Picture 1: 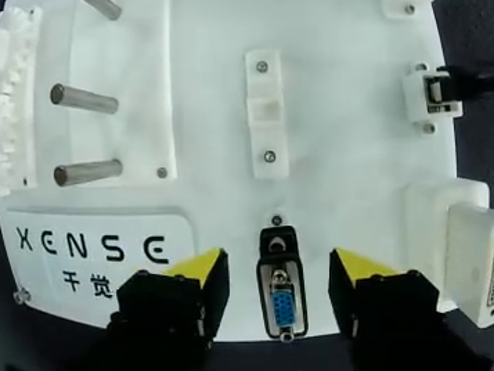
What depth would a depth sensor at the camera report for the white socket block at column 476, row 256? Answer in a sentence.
The range from the camera to the white socket block at column 476, row 256 is 7.8 cm.
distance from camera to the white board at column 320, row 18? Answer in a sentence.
Measured from the camera, the white board at column 320, row 18 is 11.9 cm away.
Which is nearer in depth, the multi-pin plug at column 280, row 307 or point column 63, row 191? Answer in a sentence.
Between the multi-pin plug at column 280, row 307 and point column 63, row 191, the one that comes first in depth is the multi-pin plug at column 280, row 307.
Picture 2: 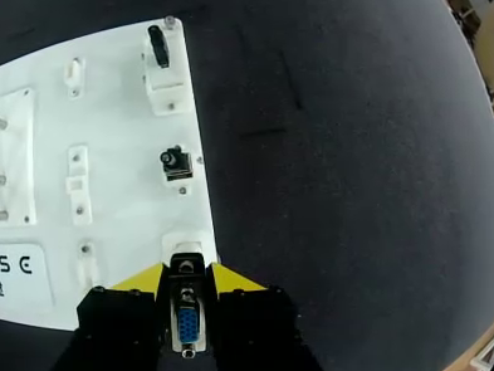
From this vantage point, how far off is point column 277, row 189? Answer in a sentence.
Point column 277, row 189 is at a depth of 20.1 cm.
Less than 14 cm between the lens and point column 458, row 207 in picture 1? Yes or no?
yes
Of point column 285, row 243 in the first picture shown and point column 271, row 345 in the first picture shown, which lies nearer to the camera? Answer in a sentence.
Of point column 285, row 243 in the first picture shown and point column 271, row 345 in the first picture shown, the camera is closer to point column 285, row 243 in the first picture shown.
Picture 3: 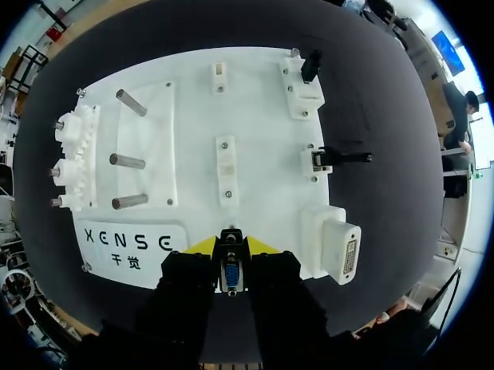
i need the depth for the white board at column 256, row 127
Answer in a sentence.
The camera is separated from the white board at column 256, row 127 by 14.2 cm.
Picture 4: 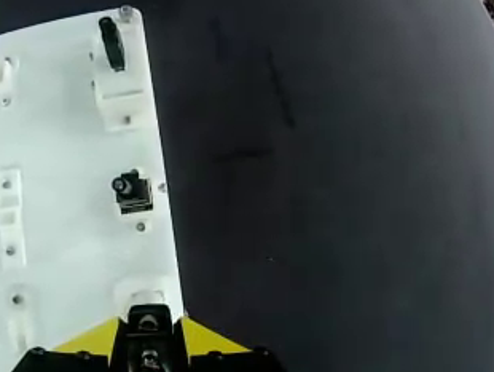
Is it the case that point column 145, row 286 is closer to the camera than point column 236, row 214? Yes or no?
yes
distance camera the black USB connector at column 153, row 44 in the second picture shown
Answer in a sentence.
The black USB connector at column 153, row 44 in the second picture shown appears at a camera distance of 14.0 cm.
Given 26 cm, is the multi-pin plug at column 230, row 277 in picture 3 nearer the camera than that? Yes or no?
yes
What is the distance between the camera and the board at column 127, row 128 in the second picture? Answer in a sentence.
The camera is separated from the board at column 127, row 128 in the second picture by 17.8 cm.
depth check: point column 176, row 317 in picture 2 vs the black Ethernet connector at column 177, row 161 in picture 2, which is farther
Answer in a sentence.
Ranking point column 176, row 317 in picture 2 and the black Ethernet connector at column 177, row 161 in picture 2 by depth, the farther comes out as the black Ethernet connector at column 177, row 161 in picture 2.
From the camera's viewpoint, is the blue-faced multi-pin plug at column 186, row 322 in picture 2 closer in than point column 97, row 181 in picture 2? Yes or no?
yes
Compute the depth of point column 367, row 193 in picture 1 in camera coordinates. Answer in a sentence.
The camera is separated from point column 367, row 193 in picture 1 by 12.9 cm.
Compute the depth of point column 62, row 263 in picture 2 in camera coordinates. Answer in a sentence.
The depth of point column 62, row 263 in picture 2 is 16.1 cm.
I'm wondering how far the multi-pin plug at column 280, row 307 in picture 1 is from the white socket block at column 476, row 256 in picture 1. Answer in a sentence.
The actual distance between the white socket block at column 476, row 256 in picture 1 and the multi-pin plug at column 280, row 307 in picture 1 is close to 7.2 cm.
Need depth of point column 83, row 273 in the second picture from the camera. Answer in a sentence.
Along the camera's viewing axis, point column 83, row 273 in the second picture is 16.3 cm out.
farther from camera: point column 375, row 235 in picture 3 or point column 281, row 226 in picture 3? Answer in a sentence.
Of point column 375, row 235 in picture 3 and point column 281, row 226 in picture 3, the camera is farther from point column 375, row 235 in picture 3.
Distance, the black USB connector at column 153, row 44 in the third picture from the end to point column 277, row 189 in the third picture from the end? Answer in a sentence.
The vector from the black USB connector at column 153, row 44 in the third picture from the end to point column 277, row 189 in the third picture from the end has a length of 13.4 cm.
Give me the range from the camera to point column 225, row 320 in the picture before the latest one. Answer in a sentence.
The depth of point column 225, row 320 in the picture before the latest one is 15.0 cm.
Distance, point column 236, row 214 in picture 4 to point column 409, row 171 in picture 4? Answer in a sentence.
The distance of point column 236, row 214 in picture 4 from point column 409, row 171 in picture 4 is about 13.8 cm.
